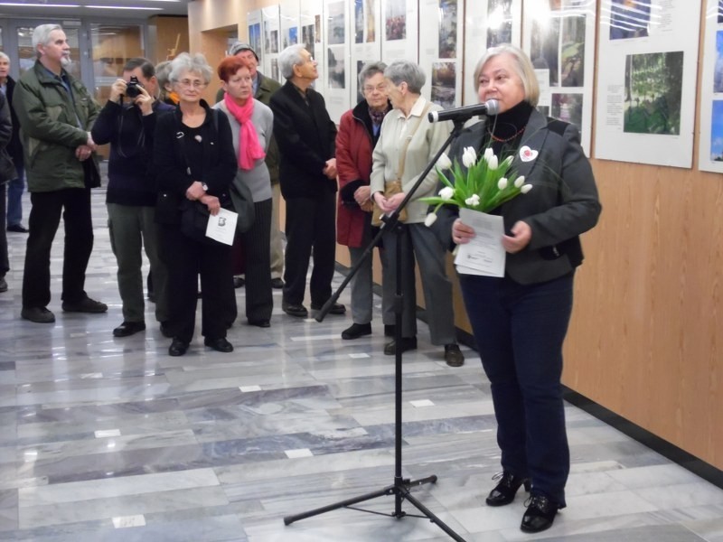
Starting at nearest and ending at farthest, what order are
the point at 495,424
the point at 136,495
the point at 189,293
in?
the point at 136,495 → the point at 495,424 → the point at 189,293

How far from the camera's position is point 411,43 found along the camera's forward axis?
20.6 ft

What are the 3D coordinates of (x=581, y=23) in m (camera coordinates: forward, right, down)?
(4.30, 0.96, -1.08)

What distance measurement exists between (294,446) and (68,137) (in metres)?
2.76

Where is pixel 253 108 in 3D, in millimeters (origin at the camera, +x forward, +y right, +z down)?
(5852, -643, -965)

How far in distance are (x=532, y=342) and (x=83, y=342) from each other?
3444mm

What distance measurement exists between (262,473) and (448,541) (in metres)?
0.89

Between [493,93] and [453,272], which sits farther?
[453,272]

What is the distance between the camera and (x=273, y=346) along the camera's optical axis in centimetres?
571

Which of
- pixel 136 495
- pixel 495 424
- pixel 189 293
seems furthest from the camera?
pixel 189 293

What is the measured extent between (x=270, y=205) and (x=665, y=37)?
288 centimetres

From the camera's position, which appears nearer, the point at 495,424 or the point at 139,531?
the point at 139,531

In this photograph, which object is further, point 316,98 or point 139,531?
point 316,98

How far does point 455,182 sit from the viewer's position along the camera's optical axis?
10.2ft

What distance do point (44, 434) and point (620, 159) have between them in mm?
2712

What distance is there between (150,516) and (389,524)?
83cm

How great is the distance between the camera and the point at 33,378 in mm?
5082

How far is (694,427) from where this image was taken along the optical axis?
3.75 m

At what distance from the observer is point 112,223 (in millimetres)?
5758

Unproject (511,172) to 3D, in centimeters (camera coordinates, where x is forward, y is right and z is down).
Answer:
(311, 48, -31)

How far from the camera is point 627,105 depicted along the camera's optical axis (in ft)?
13.2

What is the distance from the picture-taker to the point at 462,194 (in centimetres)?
307

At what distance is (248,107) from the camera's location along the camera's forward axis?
18.7 feet
